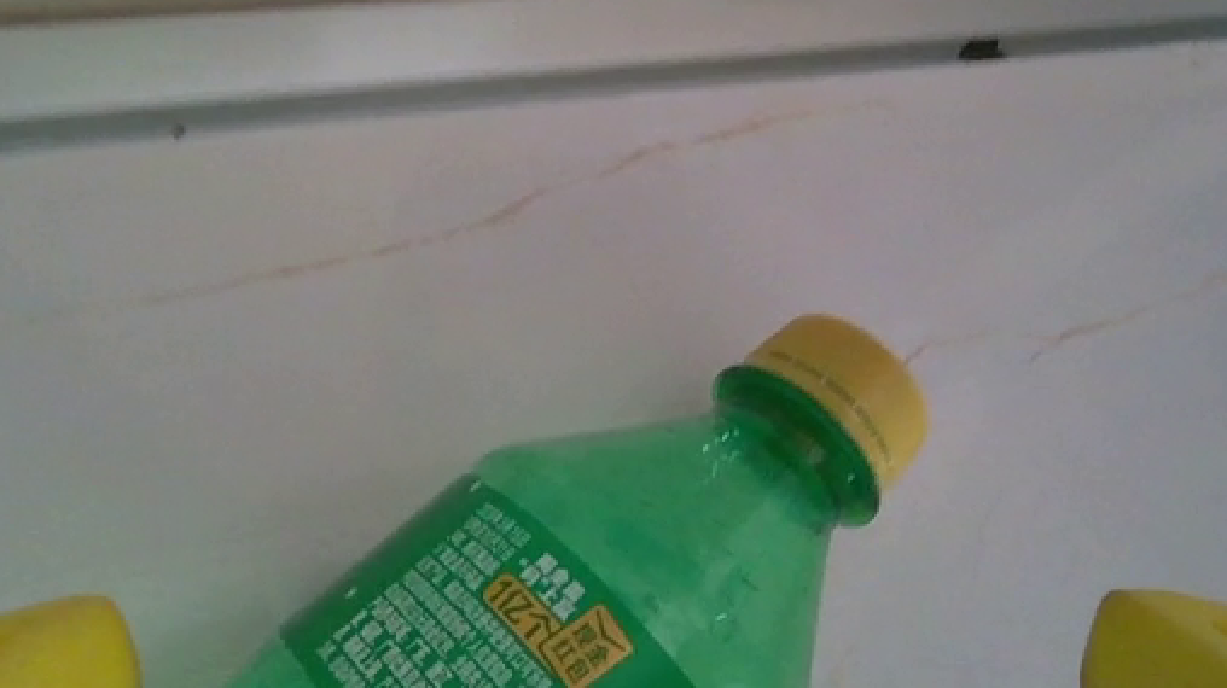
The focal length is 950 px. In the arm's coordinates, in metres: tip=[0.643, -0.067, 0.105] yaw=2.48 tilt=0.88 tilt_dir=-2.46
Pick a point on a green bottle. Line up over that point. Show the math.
Green bottle: at (554, 679)
Spot straight below the gripper: (573, 650)
Gap right in the picture ≈ -0.002 m
Gap up in the picture ≈ -0.003 m
Picture right, in the arm's axes = (cos(yaw), sin(yaw)) = (cos(2.48), sin(2.48)) = (-0.789, 0.614)
Picture up, in the arm's axes = (-sin(yaw), cos(yaw)) = (-0.614, -0.789)
Move = gap right × picture right + gap up × picture up = -0.002 × (-0.789, 0.614) + (-0.003) × (-0.614, -0.789) = (0.003, 0.001) m
New position = tip + move = (0.643, -0.067) + (0.003, 0.001) = (0.646, -0.066) m
Length of the move = √(0.003² + 0.001²) = 0.003 m
Lined up before moving (within 0.02 m)? 0.003 < 0.02, so yes
